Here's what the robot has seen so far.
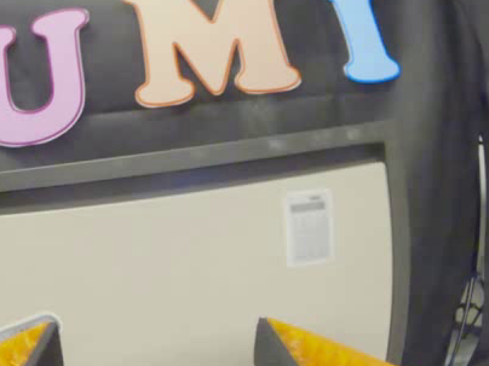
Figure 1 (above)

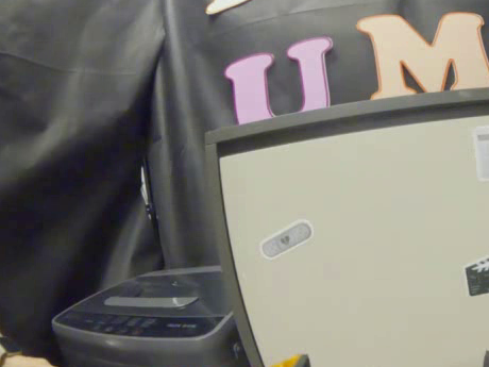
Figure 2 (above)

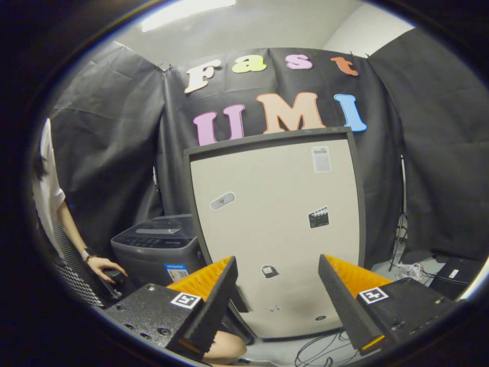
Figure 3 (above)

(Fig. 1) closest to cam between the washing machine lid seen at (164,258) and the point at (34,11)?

the washing machine lid seen at (164,258)

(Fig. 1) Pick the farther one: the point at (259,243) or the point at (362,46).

the point at (362,46)

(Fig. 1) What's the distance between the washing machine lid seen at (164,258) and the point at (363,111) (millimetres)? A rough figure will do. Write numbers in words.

five hundred thirty millimetres

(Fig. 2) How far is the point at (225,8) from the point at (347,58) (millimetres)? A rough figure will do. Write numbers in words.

three hundred eighty-eight millimetres

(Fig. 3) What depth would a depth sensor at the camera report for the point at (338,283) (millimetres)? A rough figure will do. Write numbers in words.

seventy-seven millimetres

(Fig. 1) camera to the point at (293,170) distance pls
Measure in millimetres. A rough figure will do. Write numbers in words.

two hundred forty-one millimetres

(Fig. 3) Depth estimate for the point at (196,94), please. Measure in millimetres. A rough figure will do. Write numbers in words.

eight hundred twelve millimetres

